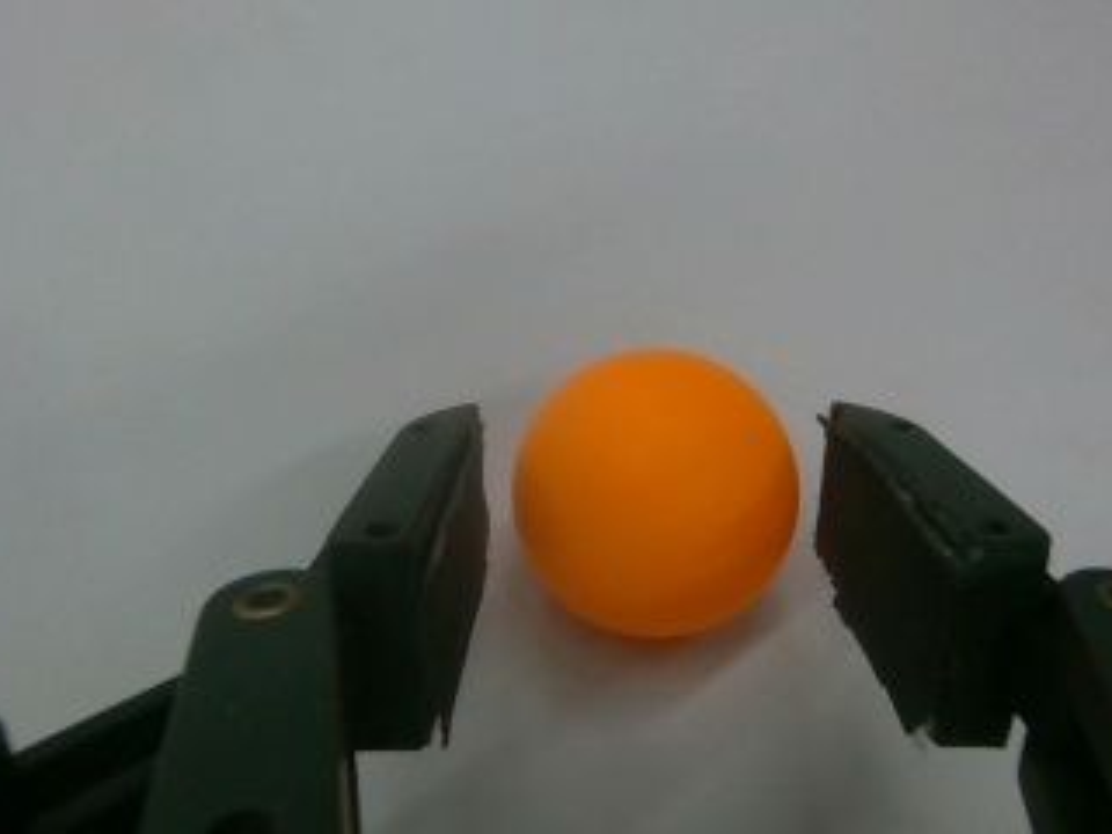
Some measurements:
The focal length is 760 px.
Estimate how far from the lens the orange ball is.
=> 9.2 cm
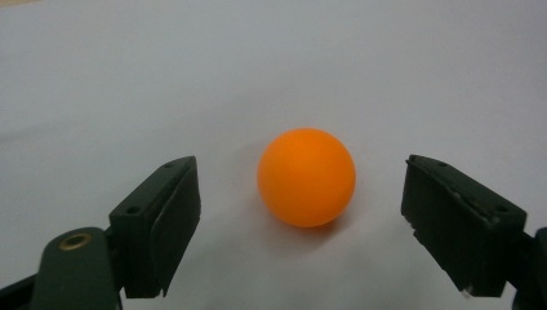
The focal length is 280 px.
Estimate how far from the lens the orange ball is.
=> 9.9 cm
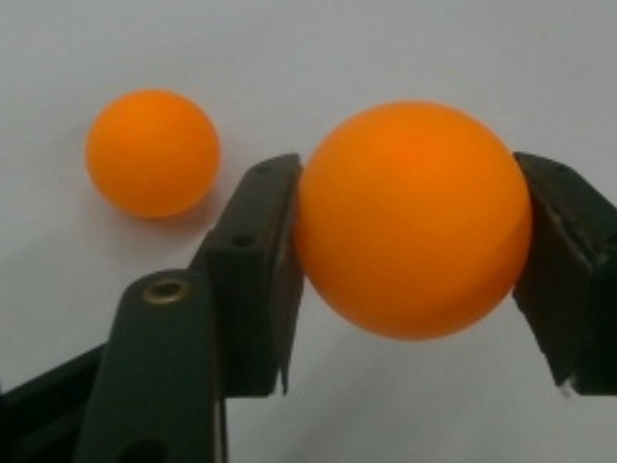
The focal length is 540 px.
Estimate how far from the lens the smaller ball is.
=> 15.4 cm
